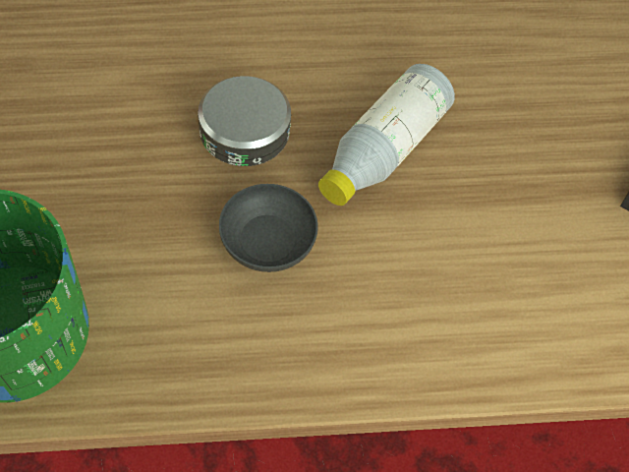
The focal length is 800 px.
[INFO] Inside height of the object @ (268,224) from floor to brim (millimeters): 22 millimetres
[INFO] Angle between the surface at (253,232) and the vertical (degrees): 90°
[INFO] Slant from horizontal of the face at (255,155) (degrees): 90°
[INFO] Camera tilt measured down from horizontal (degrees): 59°
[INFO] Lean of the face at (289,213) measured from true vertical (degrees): 57°
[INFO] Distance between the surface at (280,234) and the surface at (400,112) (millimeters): 151 millimetres
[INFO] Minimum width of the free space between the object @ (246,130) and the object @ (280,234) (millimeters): 35 millimetres
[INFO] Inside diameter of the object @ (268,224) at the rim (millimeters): 81 millimetres
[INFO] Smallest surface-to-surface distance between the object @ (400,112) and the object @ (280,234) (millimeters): 18 millimetres
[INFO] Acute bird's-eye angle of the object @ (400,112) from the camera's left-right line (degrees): 53°
